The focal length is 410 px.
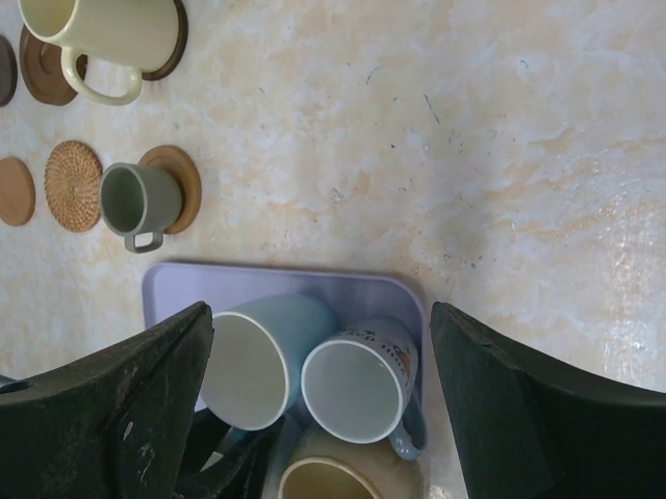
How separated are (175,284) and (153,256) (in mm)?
43

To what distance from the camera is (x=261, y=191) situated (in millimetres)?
371

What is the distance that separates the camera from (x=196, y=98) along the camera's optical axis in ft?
1.282

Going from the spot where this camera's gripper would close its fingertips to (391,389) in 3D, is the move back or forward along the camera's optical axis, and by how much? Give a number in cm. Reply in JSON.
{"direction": "forward", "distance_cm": 9.4}

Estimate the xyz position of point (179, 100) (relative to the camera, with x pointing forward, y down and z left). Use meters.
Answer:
(0.400, -0.151, 0.151)

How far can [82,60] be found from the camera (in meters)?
0.446

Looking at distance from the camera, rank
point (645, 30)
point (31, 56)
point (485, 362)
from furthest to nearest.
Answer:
point (31, 56)
point (645, 30)
point (485, 362)

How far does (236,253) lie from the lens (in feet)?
1.285

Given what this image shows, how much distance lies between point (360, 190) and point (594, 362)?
20.7 cm

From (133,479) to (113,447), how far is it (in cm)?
1.4

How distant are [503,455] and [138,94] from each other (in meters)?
0.426

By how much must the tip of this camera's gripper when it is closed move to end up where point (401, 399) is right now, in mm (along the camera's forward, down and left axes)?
(88, 66, -44)

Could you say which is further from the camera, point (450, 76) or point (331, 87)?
point (331, 87)

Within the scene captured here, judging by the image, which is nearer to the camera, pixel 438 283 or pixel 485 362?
pixel 485 362

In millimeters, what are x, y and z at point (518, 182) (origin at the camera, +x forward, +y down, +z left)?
(280, -49, -128)

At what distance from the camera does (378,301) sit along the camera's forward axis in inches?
13.05

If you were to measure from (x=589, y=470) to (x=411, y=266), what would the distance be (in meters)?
0.260

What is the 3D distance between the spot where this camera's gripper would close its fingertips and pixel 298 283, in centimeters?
21.5

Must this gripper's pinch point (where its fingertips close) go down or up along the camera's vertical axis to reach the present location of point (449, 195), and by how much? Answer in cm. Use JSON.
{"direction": "up", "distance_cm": 6.2}

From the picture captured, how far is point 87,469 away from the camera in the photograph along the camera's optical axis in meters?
0.071

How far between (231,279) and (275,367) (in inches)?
6.09

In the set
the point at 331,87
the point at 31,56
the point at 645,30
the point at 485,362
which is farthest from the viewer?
the point at 31,56

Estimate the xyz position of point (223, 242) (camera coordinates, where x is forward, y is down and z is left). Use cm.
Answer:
(39.8, -1.0, 10.7)

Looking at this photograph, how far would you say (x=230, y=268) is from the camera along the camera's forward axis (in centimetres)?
38.8

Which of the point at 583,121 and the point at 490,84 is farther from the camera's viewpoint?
the point at 490,84

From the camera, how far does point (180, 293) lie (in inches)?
16.81

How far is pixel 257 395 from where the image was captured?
0.895ft
